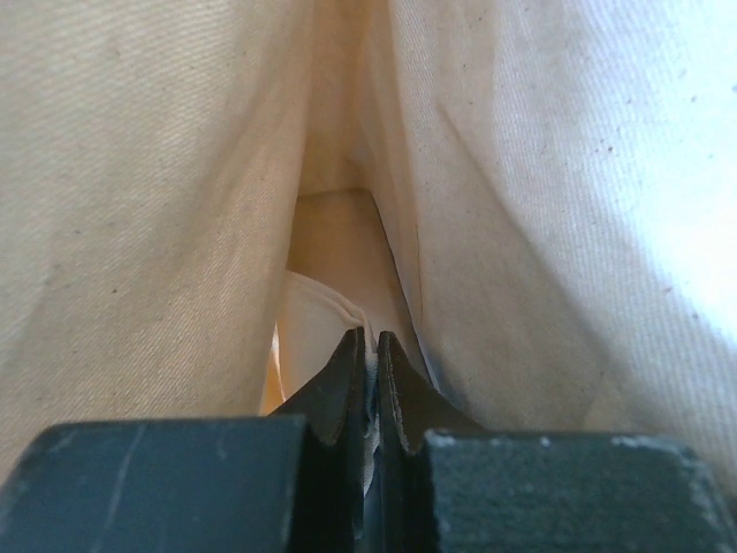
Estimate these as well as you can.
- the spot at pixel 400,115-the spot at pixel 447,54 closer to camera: the spot at pixel 447,54
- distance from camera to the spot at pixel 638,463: 3 cm
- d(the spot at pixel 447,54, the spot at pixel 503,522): 9 cm
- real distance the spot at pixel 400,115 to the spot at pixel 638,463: 11 cm
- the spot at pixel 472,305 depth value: 11 cm
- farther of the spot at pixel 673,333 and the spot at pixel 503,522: the spot at pixel 673,333
